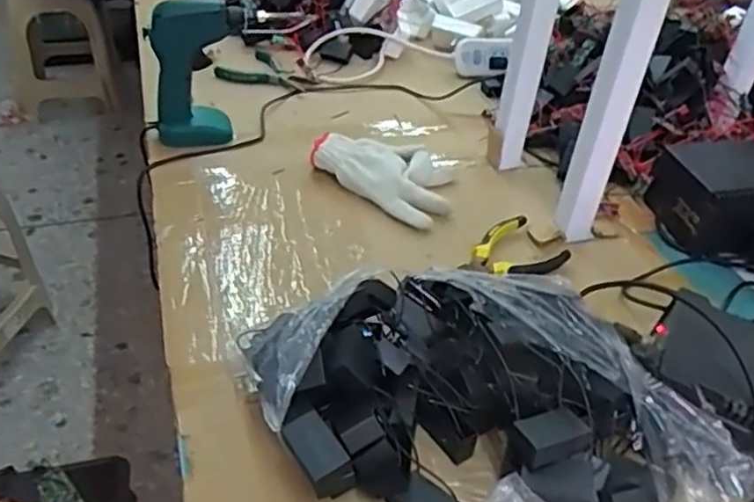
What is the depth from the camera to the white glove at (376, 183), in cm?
81.8
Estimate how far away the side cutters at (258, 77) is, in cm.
101.9
